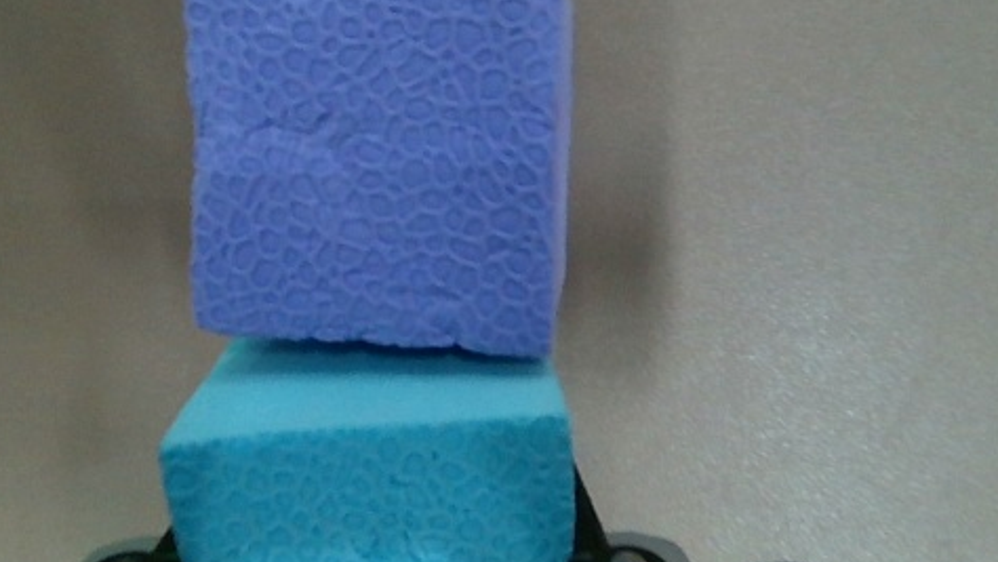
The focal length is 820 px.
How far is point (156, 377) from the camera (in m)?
0.199
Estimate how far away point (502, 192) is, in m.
0.113
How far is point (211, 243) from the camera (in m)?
0.120
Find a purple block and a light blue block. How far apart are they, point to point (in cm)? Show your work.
Purple block: pixel (380, 165), depth ≈ 11.5 cm
Light blue block: pixel (373, 525), depth ≈ 11.9 cm
Gap in the image plane ≈ 5.2 cm
Depth gap = 11.9 - 11.5 = 0.4 cm
Straight-line distance = √(gap in the image plane² + depth gap²) = √(5.2² + 0.4²) = 5.2 cm
